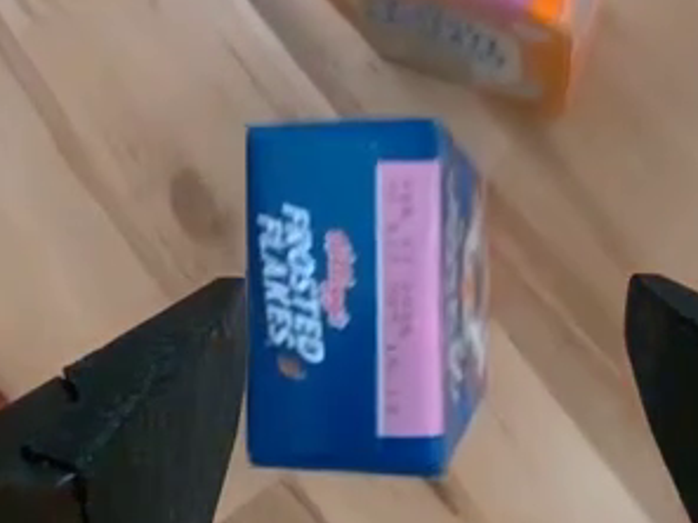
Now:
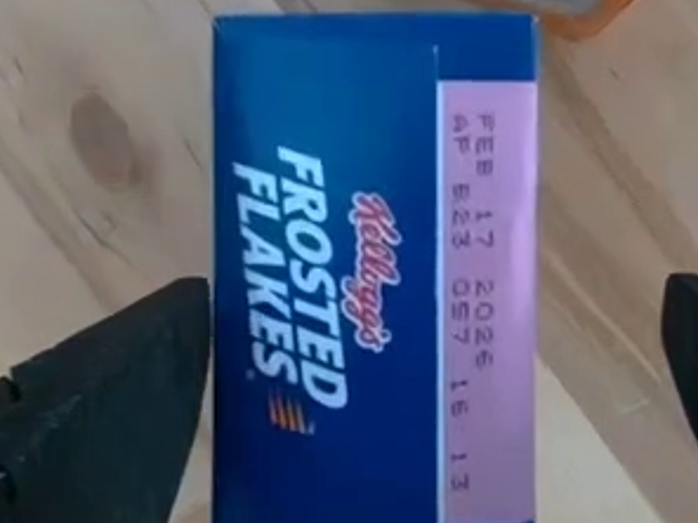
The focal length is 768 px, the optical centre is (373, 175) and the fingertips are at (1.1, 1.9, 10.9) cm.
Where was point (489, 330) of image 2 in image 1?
[410, 314]
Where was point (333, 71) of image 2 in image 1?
[316, 158]
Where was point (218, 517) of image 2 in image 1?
[250, 434]
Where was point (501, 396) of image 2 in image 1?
[417, 355]
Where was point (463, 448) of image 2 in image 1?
[395, 387]
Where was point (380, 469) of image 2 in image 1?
[344, 401]
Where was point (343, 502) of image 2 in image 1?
[322, 422]
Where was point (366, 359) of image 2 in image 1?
[335, 332]
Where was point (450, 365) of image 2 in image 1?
[386, 335]
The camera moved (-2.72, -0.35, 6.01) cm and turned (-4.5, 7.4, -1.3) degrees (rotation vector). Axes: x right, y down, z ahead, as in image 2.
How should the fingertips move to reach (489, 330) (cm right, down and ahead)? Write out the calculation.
Match in image 1: (410, 314)
Lens distortion: small
Without the rotation = (410, 314) rotated by (4.5, -7.4, 1.3) degrees = (308, 252)
Disparity in x = 308 - 489 = -181 px
Pixels from centre = 308 - 373 = -65 px
Depth = (focal length * move right - pixels from centre * move ahead) / disparity = (768 * (-2.72) - (-65) * 6.01) / (-181) = (-2088.96 - (-390.65)) / (-181) = -1698.31 / (-181) = 9.4 cm
Right of the camera = (x - centre x) * depth / focal length = (489 - 373) * 9.4 / 768 = 1.4 cm
Down from the camera = (y - centre y) * depth / focal length = (330 - 175) * 9.4 / 768 = 1.9 cm
From the fingertips = (right, down, depth) - fingertips = (1.4, 1.9, 9.4) - (1.1, 1.9, 10.9) = (0.3, 0.0, -1.5) cm
Is that point where the fingertips would close? yes
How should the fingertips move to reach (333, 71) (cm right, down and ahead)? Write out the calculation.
Match in image 1: (316, 158)
Lens distortion: small
Without the rotation = (316, 158) rotated by (4.5, -7.4, 1.3) degrees = (215, 94)
Disparity in x = 215 - 333 = -118 px
Pixels from centre = 215 - 373 = -158 px
Depth = (focal length * move right - pixels from centre * move ahead) / disparity = (768 * (-2.72) - (-158) * 6.01) / (-118) = (-2088.96 - (-949.58)) / (-118) = -1139.38 / (-118) = 9.7 cm
Right of the camera = (x - centre x) * depth / focal length = (333 - 373) * 9.7 / 768 = -0.5 cm
Down from the camera = (y - centre y) * depth / focal length = (71 - 175) * 9.7 / 768 = -1.3 cm
From the fingertips = (right, down, depth) - fingertips = (-0.5, -1.3, 9.7) - (1.1, 1.9, 10.9) = (-1.6, -3.2, -1.2) cm
Is that point where the fingertips would close? no
